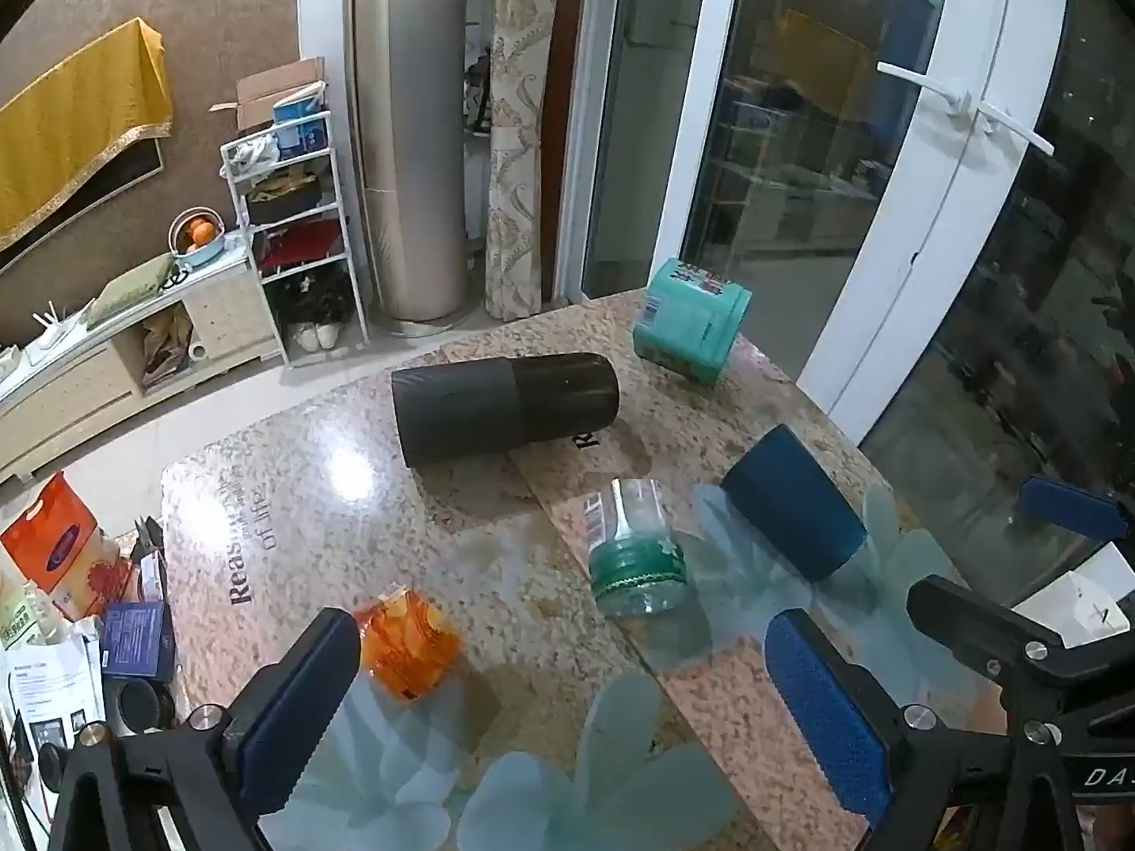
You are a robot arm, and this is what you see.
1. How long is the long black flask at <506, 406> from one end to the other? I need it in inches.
6.8 in or so.
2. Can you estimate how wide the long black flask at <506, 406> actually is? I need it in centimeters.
Somewhere near 7.1 cm.
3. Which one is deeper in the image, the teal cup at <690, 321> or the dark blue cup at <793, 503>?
That's the teal cup.
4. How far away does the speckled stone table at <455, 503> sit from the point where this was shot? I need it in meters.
0.374 m or so.
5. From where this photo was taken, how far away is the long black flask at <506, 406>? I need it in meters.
Looks like 0.351 m.
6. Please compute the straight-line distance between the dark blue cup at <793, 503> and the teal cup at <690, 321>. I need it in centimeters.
Estimated: 18.8 cm.
